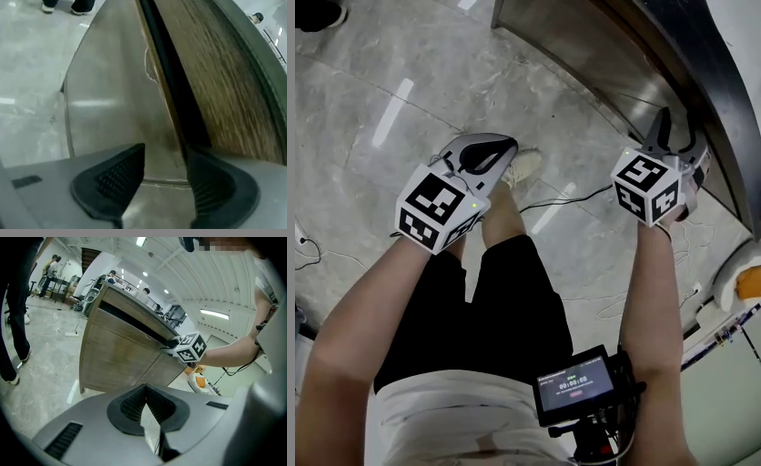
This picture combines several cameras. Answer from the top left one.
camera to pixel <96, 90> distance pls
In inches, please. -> 9.6 inches
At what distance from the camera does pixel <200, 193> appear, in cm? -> 9.3 centimetres
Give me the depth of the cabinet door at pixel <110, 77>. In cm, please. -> 19.9 centimetres
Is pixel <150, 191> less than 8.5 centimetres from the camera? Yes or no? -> No
